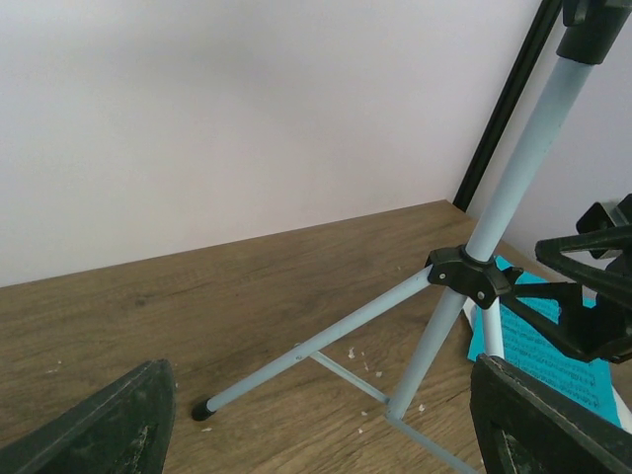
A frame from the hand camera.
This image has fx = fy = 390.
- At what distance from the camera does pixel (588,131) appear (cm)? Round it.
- 73 cm
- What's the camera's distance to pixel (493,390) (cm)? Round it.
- 8 cm
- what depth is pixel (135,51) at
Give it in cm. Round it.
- 45 cm
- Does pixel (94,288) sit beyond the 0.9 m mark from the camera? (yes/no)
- no
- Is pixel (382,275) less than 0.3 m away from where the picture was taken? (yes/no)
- no
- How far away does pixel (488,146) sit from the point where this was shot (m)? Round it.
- 0.89 m
